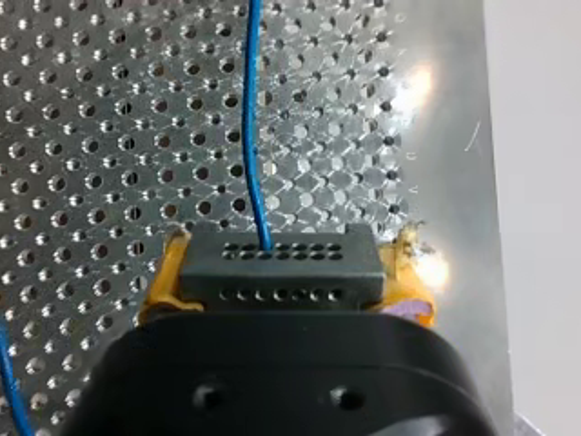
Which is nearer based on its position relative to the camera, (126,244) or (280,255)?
(280,255)

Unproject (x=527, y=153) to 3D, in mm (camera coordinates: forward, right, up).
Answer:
(349, 150, 41)

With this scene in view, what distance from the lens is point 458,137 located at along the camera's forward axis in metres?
0.333

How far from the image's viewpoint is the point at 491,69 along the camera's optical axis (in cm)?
34.4

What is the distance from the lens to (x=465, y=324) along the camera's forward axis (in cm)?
32.8

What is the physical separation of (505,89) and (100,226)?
261 millimetres

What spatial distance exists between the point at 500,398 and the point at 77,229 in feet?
0.881

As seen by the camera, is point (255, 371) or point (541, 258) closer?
point (255, 371)

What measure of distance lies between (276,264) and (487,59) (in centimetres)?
27.9

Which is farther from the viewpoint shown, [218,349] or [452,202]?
[452,202]

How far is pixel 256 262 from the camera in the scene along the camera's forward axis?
119mm

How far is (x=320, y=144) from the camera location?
1.065 ft

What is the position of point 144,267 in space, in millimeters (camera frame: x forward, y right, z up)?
(314, -85, -29)

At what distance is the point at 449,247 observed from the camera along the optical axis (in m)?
0.329

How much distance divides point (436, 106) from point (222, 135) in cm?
13.0

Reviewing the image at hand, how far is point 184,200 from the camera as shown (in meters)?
0.316

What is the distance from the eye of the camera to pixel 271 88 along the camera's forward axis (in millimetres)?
322
